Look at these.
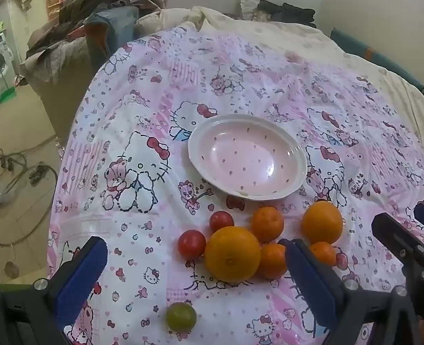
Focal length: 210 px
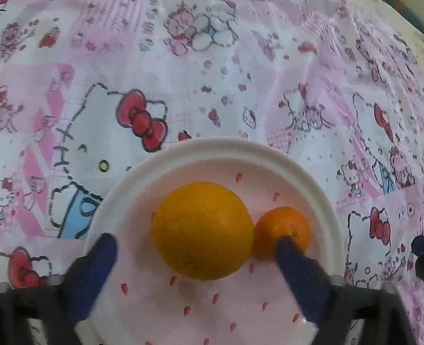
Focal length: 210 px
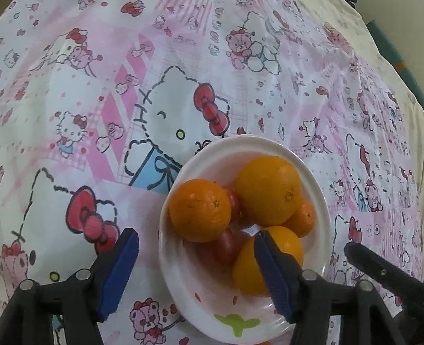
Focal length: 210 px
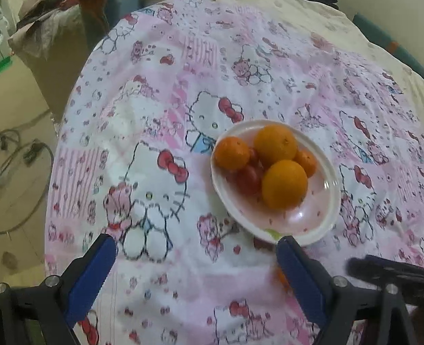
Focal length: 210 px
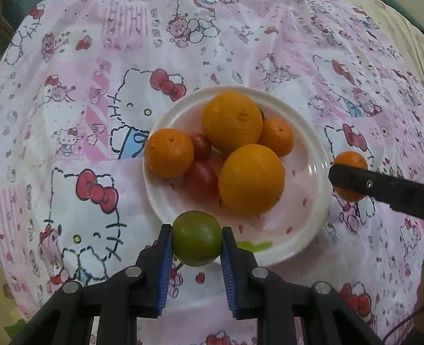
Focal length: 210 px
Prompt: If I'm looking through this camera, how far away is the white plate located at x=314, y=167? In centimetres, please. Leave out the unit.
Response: 22.2

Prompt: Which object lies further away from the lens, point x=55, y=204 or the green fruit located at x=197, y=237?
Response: point x=55, y=204

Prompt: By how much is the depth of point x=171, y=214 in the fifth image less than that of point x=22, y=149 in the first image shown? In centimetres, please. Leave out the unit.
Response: 75.7

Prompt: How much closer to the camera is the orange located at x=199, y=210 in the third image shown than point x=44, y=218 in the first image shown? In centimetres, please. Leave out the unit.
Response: 57.1

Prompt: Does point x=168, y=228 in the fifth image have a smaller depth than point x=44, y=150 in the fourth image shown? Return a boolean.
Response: true

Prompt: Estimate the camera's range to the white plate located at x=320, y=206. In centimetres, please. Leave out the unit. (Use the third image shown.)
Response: 22.5

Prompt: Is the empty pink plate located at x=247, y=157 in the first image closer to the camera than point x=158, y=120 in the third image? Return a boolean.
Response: false

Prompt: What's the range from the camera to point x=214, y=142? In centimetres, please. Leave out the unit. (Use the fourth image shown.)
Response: 30.2

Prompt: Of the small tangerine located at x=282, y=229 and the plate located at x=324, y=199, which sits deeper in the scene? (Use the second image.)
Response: plate

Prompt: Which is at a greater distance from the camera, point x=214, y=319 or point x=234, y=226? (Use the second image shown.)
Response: point x=214, y=319

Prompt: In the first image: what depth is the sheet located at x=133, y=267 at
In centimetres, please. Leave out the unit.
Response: 19.8

